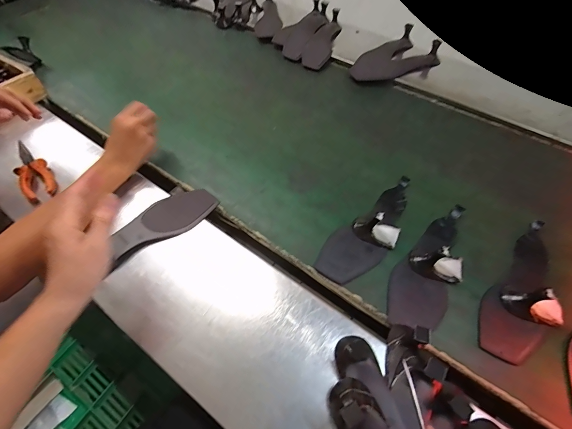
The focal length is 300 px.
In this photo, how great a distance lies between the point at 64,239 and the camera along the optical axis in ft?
1.041

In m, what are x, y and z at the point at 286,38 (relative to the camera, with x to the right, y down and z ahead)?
(0.002, -0.513, 0.883)

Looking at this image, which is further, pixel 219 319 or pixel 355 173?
pixel 355 173

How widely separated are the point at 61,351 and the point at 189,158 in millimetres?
461

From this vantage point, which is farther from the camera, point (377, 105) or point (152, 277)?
point (377, 105)

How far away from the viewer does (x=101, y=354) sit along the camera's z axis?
60.1 cm

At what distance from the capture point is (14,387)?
11.47 inches

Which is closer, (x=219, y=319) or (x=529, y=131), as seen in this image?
(x=219, y=319)

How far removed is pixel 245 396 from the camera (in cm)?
37.8

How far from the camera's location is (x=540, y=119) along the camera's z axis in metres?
0.688

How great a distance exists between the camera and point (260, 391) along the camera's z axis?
1.243 ft

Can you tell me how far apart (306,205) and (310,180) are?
0.061 m

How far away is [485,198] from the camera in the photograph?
0.567 m

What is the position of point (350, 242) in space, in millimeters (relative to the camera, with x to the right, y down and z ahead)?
(109, 48, 518)

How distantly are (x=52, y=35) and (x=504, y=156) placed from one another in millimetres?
1365

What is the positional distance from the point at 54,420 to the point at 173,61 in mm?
870

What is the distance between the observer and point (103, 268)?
34.2cm

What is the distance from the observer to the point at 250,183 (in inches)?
23.45

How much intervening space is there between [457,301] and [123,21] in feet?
4.160

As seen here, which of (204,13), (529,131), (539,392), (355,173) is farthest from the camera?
(204,13)

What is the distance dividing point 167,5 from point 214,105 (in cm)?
61.8

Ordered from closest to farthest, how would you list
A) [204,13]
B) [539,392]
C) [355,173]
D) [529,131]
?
[539,392] < [355,173] < [529,131] < [204,13]

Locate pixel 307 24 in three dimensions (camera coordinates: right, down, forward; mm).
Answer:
(65, -570, 912)
